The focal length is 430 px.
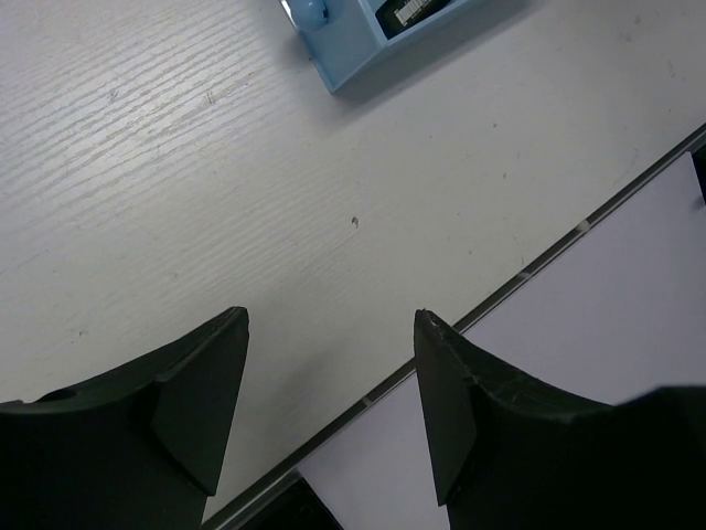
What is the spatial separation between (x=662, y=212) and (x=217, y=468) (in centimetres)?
39.7

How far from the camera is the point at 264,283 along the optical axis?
25.6 cm

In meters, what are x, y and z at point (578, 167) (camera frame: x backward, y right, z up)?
(-0.326, 0.178, 0.077)

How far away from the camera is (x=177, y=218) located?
236 millimetres

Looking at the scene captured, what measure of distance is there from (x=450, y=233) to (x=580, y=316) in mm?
137

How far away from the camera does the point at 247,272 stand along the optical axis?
0.252 meters

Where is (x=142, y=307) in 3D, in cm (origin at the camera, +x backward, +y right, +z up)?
(-23.5, -11.0, -2.1)

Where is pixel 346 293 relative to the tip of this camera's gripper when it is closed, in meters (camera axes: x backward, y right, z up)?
(-0.125, 0.007, 0.002)

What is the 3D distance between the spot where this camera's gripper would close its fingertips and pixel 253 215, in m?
0.121

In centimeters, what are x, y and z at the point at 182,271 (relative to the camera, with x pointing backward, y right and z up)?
(-24.0, -9.0, -0.1)

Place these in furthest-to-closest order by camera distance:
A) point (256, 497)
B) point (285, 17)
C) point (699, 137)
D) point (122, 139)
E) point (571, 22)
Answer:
point (699, 137) > point (571, 22) > point (256, 497) > point (285, 17) > point (122, 139)

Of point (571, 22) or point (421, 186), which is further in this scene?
point (571, 22)

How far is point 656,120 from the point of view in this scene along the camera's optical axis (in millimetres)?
349

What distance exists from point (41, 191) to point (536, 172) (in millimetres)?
310

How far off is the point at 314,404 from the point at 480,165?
19.5cm

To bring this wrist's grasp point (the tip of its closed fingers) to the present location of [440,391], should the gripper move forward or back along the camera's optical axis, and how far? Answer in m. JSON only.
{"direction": "back", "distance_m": 0.043}

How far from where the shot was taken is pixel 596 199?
336 millimetres

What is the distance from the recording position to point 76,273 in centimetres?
22.3

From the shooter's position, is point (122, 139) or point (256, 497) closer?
point (122, 139)

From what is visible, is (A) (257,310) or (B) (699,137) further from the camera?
(B) (699,137)

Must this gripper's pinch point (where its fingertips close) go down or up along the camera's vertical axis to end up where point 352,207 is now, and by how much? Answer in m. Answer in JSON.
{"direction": "up", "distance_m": 0.055}

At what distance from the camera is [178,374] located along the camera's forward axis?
90mm

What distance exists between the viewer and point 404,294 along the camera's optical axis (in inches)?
11.33

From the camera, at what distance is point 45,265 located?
8.58 inches

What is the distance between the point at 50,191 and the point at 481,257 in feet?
0.861

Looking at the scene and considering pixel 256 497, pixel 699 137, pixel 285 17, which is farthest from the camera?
pixel 699 137

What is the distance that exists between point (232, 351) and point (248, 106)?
16.3cm
